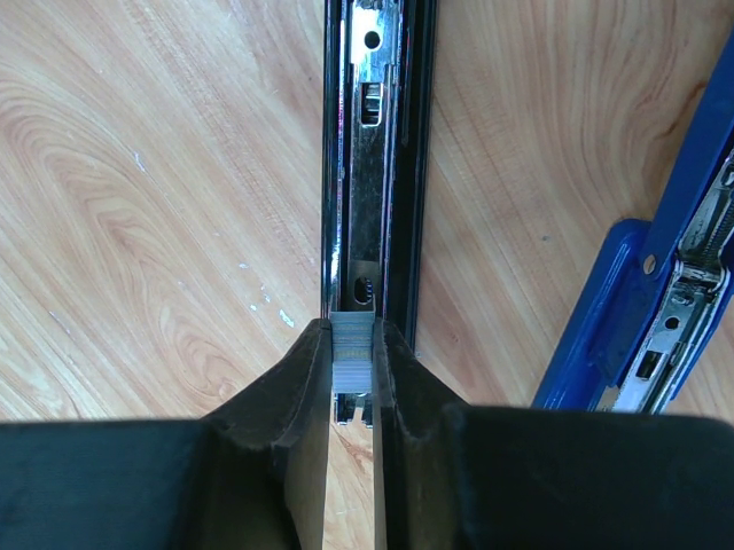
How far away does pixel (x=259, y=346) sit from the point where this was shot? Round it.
Looks like 20cm.
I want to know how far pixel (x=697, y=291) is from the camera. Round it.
That's 14cm.
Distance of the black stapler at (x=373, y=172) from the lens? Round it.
Its depth is about 14cm.
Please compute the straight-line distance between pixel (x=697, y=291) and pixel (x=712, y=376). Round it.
It comes to 6cm.
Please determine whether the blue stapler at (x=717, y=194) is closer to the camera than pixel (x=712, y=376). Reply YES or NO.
YES
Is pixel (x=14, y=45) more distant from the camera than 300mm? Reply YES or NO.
NO
